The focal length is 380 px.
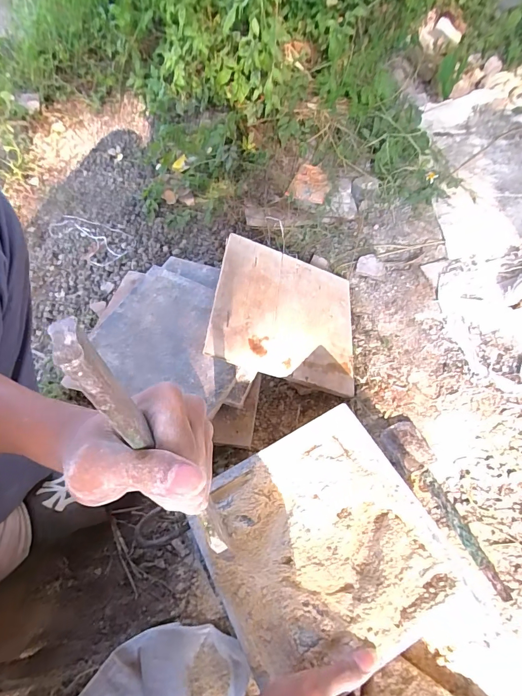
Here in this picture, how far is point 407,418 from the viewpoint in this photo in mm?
599

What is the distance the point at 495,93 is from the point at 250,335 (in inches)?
42.32

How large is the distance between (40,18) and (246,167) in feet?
2.38

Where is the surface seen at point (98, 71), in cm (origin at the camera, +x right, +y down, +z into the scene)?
(-43.0, -73.3, 100.8)

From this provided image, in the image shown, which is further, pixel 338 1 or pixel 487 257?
pixel 338 1

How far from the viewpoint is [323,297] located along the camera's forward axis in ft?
2.26

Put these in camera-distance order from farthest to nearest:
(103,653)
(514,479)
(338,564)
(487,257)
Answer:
(487,257), (514,479), (103,653), (338,564)

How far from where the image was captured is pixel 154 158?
2.972 feet

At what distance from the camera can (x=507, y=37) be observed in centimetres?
110.1

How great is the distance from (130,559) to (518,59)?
5.159 ft

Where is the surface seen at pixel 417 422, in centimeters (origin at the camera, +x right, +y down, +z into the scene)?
(24.7, 11.7, 59.8)

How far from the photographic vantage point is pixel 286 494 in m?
0.43

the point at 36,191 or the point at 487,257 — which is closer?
the point at 487,257

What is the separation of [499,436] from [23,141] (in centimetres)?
118.1

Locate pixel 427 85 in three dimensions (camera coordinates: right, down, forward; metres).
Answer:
(0.477, -0.751, 1.087)

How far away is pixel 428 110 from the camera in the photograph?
101.9cm

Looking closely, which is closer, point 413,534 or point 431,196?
point 413,534

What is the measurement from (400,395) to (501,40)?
117.1 centimetres

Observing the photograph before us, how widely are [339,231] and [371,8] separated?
629 millimetres

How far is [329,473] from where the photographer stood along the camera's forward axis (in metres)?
0.43

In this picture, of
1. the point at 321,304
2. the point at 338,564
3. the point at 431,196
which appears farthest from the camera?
the point at 431,196

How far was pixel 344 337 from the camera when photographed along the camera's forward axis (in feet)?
2.16

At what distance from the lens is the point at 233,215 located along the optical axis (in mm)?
827
